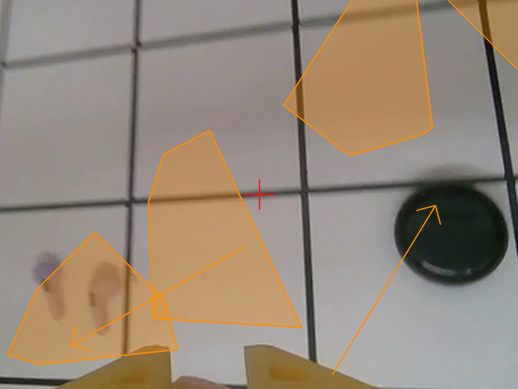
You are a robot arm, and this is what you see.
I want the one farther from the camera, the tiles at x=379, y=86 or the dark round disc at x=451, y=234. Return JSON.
{"value": "tiles"}

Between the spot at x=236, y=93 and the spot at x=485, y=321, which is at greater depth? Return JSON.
{"value": "spot at x=236, y=93"}

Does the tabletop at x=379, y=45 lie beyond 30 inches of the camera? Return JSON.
{"value": false}

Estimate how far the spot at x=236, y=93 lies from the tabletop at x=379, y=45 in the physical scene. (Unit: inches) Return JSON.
{"value_in": 3.3}

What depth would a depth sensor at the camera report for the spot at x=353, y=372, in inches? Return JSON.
{"value_in": 10.8}

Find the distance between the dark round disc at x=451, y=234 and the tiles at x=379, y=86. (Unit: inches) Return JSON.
{"value_in": 3.6}

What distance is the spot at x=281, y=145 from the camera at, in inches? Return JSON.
{"value_in": 12.1}

